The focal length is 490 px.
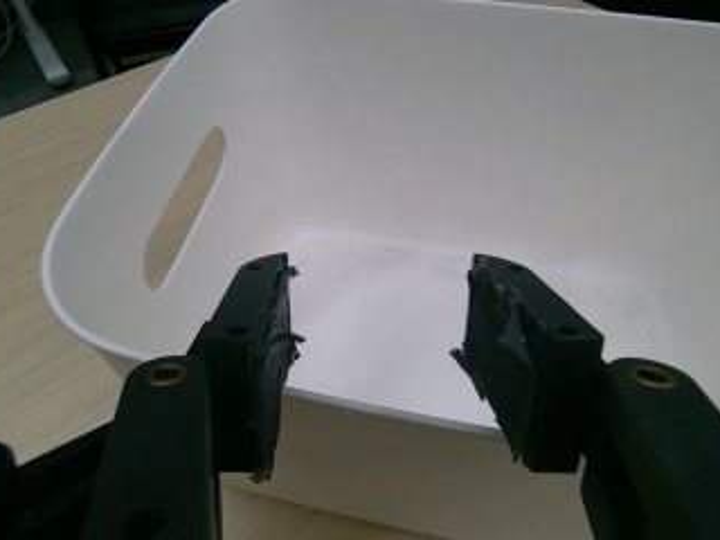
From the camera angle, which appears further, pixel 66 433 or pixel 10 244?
pixel 10 244

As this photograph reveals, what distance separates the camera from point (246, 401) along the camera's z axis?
75mm

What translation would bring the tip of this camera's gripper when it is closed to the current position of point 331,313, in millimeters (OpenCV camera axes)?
(-21, 17, 158)

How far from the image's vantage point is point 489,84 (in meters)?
0.243

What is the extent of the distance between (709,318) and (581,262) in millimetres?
68

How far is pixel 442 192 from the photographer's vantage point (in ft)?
0.937

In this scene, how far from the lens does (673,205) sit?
0.854 feet

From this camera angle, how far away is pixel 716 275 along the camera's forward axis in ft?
0.821

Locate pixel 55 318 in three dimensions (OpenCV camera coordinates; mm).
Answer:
(-177, 28, 275)

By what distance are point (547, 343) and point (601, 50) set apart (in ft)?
0.668

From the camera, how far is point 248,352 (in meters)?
0.074

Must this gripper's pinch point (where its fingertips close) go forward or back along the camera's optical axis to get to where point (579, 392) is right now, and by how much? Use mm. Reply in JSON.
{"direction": "back", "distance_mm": 38}

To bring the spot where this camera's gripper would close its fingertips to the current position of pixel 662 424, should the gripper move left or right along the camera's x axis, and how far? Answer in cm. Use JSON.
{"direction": "right", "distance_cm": 3.3}

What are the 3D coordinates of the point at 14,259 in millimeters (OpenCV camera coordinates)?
(-220, -6, 300)

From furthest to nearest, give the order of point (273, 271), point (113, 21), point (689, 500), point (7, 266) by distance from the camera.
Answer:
1. point (113, 21)
2. point (7, 266)
3. point (273, 271)
4. point (689, 500)

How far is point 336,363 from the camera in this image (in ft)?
0.835

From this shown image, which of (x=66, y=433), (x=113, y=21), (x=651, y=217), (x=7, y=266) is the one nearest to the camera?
(x=66, y=433)

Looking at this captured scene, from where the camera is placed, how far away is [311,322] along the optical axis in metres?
0.269

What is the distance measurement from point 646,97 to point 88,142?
1.222 feet

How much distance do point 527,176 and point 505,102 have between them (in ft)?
0.146

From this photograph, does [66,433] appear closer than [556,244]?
Yes

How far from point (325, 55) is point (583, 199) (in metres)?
0.159

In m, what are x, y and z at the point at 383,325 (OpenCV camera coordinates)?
(0.013, 0.030, 0.270)

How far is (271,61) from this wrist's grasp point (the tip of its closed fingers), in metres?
0.180

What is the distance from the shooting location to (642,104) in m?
0.238

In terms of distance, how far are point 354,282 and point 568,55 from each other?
157mm

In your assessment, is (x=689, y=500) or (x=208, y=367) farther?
(x=208, y=367)
